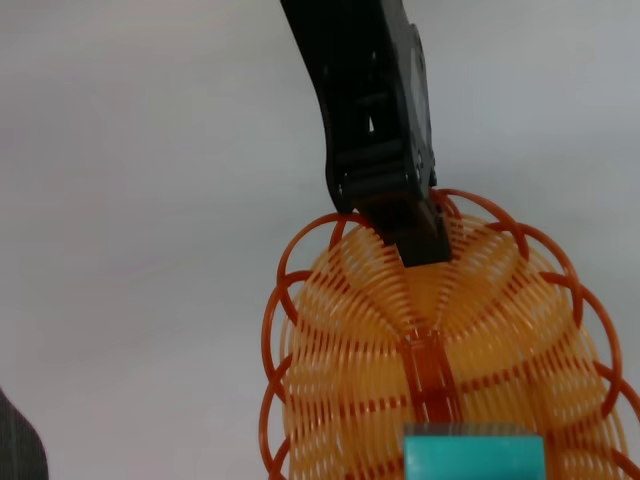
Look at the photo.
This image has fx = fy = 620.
(1) The spot at <468, 181> is how far from the camera (inches)? Digits only.
Solution: 14.7
(2) Which has the lower depth value, the spot at <237, 27> or the spot at <286, 229>?
Solution: spot at <286, 229>
(3) I'm wondering how far the spot at <194, 237> is from the spot at <286, 229>. I need it in inches. Digits only.
Solution: 2.4
(4) Is the spot at <194, 237> nearer than 7 inches to the camera or not?
Solution: Nope.
(5) How much distance separates the camera from the spot at <253, 342> (inches)? Digits only.
Solution: 14.6
(6) I'd like to know the distance between the spot at <231, 189> and the spot at <237, 27>. I need it in inches. Digits only.
Solution: 5.1
(7) Not the pixel distance, the real one: how far is the spot at <612, 125> from the spot at <253, 342> (inches)? Digits only.
Solution: 9.8
